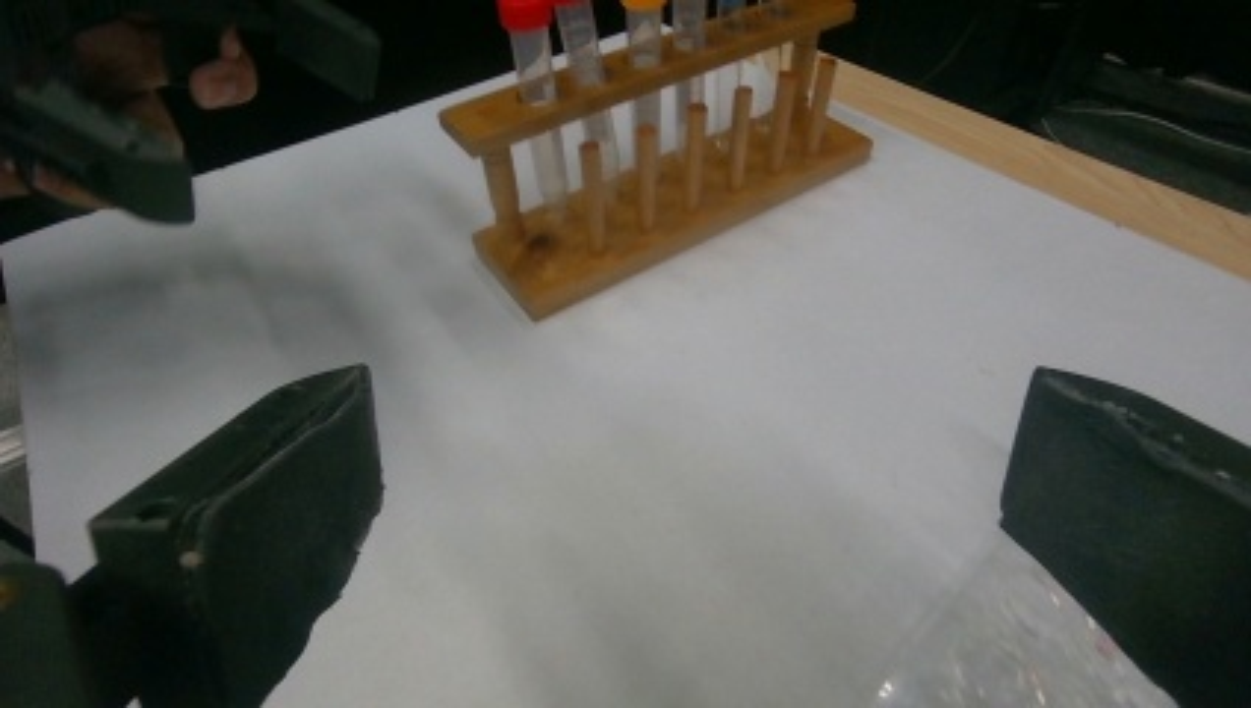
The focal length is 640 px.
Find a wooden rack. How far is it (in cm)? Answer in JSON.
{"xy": [635, 219], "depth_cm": 33.2}
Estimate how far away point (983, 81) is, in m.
1.416
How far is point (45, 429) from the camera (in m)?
0.282
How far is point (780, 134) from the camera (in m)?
0.349
